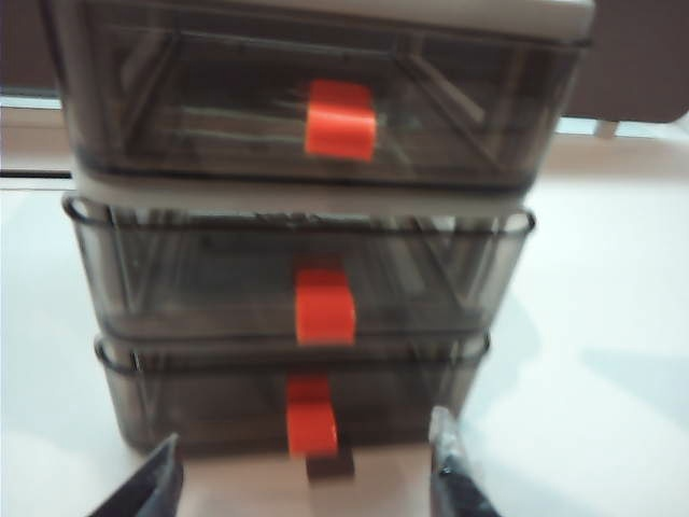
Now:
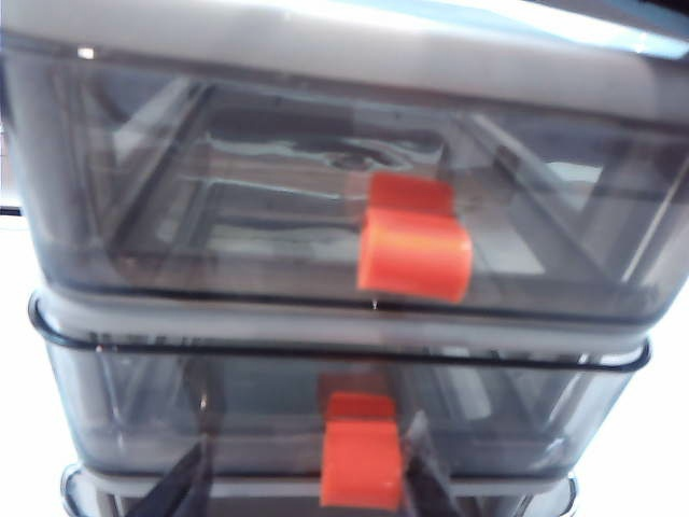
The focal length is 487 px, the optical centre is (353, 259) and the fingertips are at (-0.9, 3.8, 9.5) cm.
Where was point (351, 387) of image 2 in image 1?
[315, 267]
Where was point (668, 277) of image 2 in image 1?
[534, 153]
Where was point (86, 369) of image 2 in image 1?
[106, 249]
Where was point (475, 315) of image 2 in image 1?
[396, 188]
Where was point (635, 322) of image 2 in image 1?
[514, 189]
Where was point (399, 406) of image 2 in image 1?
[353, 282]
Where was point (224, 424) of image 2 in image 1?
[222, 298]
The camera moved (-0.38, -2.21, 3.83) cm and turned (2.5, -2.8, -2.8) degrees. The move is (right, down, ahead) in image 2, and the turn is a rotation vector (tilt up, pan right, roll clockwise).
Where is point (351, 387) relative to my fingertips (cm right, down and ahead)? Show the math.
Same point in image 1: (315, 267)
Lens distortion: small
Corrected for the turn = (315, 267) rotated by (-2.5, 2.8, 2.8) degrees = (338, 287)
Parallax in y = 287 − 387 = -100 px
Pixels from centre = 287 − 259 = 28 px
Depth = (focal length × move down − pixels from centre × move ahead) ÷ parallax = (487 × (-2.21) − 28 × 3.83) ÷ (-100) = (-1076.27 − 107.24) ÷ (-100) = -1183.51 ÷ (-100) = 11.8 cm
Right of the camera = (x − centre x) × depth ÷ focal length = (351 − 353) × 11.8 ÷ 487 = 0.0 cm
Down from the camera = (y − centre y) × depth ÷ focal length = (387 − 259) × 11.8 ÷ 487 = 3.1 cm
From the fingertips = (right, down, depth) − fingertips = (0.0, 3.1, 11.8) − (-0.9, 3.8, 9.5) = (0.9, -0.7, 2.3) cm
Between the fingers? no
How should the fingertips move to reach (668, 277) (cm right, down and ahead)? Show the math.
Same point in image 1: (534, 153)
Lens distortion: small
Corrected for the turn = (534, 153) rotated by (-2.5, 2.8, 2.8) degrees = (565, 183)
Parallax in x = 565 − 668 = -103 px
Pixels from centre = 565 − 353 = 212 px
Depth = (focal length × move right − pixels from centre × move ahead) ÷ parallax = (487 × (-0.38) − 212 × 3.83) ÷ (-103) = (-185.06 − 811.96) ÷ (-103) = -997.02 ÷ (-103) = 9.7 cm
Right of the camera = (x − centre x) × depth ÷ focal length = (668 − 353) × 9.7 ÷ 487 = 6.3 cm
Down from the camera = (y − centre y) × depth ÷ focal length = (277 − 259) × 9.7 ÷ 487 = 0.4 cm
From the fingertips = (right, down, depth) − fingertips = (6.3, 0.4, 9.7) − (-0.9, 3.8, 9.5) = (7.2, -3.4, 0.2) cm
Between the fingers? no
